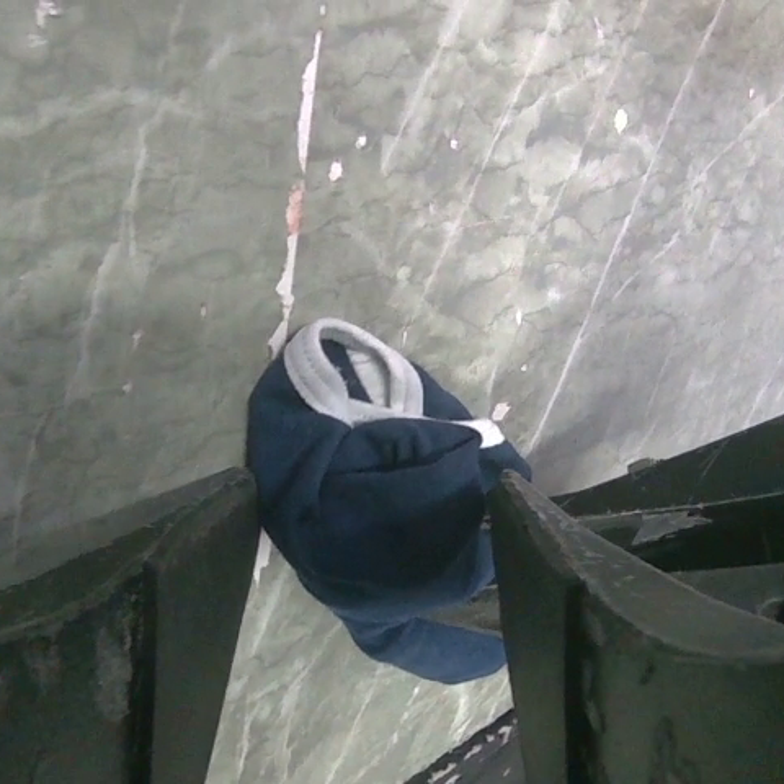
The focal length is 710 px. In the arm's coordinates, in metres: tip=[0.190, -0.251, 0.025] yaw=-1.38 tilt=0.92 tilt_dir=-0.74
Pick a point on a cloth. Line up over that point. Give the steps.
Cloth: at (379, 464)
Where the gripper would land: (366, 479)
Error right in the picture: about 0.004 m
Error up in the picture: about 0.002 m
Picture right, in the arm's axes = (cos(yaw), sin(yaw)) = (cos(-1.38), sin(-1.38)) = (0.190, -0.982)
Picture up, in the arm's axes = (-sin(yaw), cos(yaw)) = (0.982, 0.190)
Move = error right * picture right + error up * picture up = 0.004 * (0.190, -0.982) + 0.002 * (0.982, 0.190) = (0.003, -0.004) m
Target = tip + move = (0.190, -0.251) + (0.003, -0.004) = (0.193, -0.255) m
Distance to move = sqrt(0.003^2 + (-0.004)^2) = 0.005 m
Lined up to begin with (within 0.02 m)? 0.005 < 0.02, so yes
